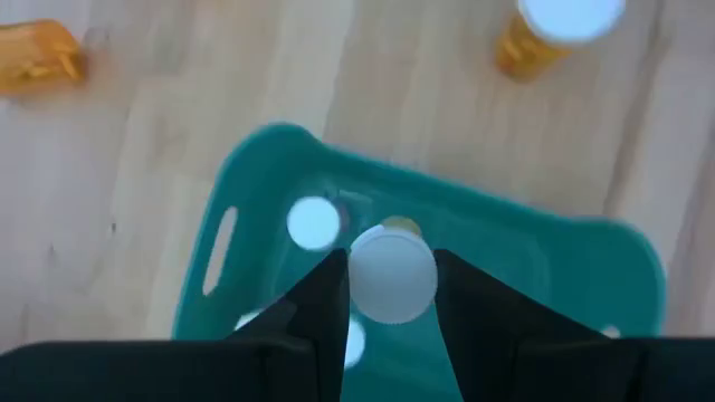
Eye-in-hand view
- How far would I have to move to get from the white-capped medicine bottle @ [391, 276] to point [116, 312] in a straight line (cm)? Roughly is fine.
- Roughly 25 centimeters in a straight line.
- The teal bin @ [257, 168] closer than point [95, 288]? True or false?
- True
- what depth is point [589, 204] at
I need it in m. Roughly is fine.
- Maybe 0.23 meters.
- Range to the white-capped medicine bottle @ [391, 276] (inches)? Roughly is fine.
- Looks like 4 inches.
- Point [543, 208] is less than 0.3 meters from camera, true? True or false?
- True
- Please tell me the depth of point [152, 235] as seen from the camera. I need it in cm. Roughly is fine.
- 25 centimeters.
